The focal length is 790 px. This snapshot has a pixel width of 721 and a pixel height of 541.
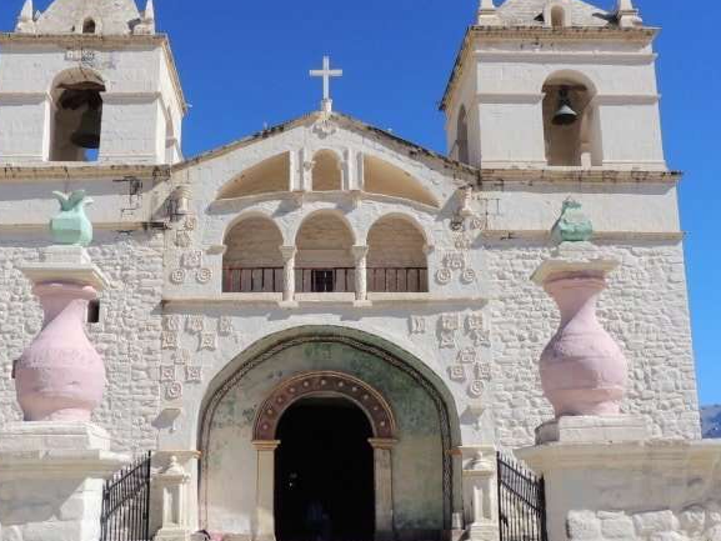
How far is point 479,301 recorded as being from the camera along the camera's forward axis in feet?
50.0

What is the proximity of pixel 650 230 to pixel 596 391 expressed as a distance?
10.9m

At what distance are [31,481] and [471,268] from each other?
1122cm

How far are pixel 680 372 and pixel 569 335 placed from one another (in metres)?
10.1

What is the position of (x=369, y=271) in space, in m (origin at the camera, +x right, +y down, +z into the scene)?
(0.17, 0.03, 16.55)

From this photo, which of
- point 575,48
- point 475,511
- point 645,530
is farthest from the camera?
point 575,48

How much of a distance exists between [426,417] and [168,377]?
4.97m

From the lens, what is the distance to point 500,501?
7.29 m

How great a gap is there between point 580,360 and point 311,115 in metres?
11.4

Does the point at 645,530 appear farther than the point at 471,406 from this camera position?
No

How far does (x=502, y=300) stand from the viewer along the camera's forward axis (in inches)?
606

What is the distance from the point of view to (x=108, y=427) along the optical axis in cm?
1416

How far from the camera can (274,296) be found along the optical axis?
15.1 meters

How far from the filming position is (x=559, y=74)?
17.1 m

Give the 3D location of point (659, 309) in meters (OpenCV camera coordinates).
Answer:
(5.75, 0.76, 15.54)

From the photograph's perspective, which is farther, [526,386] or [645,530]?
[526,386]

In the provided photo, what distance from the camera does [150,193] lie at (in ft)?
51.5

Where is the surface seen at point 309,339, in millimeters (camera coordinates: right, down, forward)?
(-1006, 1345, 15394)

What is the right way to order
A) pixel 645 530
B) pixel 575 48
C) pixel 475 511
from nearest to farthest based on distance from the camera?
pixel 645 530, pixel 475 511, pixel 575 48

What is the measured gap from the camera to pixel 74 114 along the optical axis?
1821 centimetres

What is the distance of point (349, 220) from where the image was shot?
15690mm

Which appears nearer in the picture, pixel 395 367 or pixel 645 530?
pixel 645 530

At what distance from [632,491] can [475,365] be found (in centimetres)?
920
